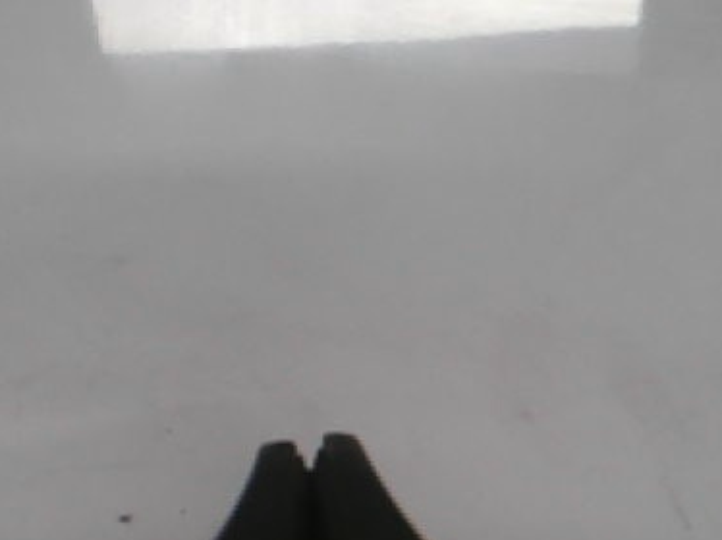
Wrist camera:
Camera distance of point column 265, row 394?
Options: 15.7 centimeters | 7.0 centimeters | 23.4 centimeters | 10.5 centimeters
15.7 centimeters
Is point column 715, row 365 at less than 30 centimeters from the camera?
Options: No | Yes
Yes
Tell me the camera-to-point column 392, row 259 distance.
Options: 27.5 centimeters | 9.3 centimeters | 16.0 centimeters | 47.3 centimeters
16.0 centimeters
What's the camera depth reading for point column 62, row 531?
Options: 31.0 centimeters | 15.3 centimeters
15.3 centimeters
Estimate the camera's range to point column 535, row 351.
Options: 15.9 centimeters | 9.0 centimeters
15.9 centimeters
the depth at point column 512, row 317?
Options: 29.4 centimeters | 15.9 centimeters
15.9 centimeters
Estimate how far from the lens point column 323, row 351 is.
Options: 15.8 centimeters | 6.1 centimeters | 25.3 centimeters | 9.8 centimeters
15.8 centimeters
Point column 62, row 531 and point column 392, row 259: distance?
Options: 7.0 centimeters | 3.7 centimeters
7.0 centimeters
